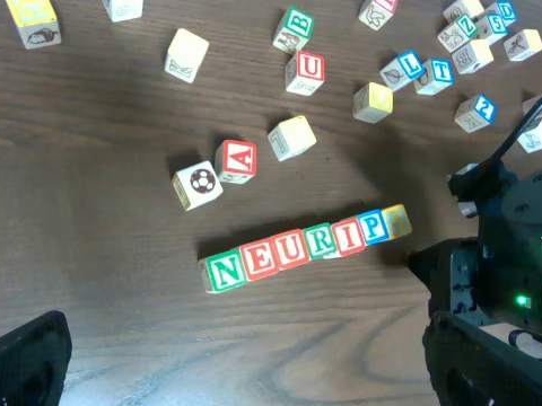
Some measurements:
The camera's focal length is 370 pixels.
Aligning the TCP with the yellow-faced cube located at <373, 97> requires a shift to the right.
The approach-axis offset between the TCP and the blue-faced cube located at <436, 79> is 15 in.
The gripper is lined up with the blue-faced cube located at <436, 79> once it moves 9 in to the right and 1 in up.
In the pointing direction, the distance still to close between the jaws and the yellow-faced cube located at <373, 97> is 13 in.
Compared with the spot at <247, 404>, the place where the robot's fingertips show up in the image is higher.
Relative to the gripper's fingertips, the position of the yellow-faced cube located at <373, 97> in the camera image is higher.
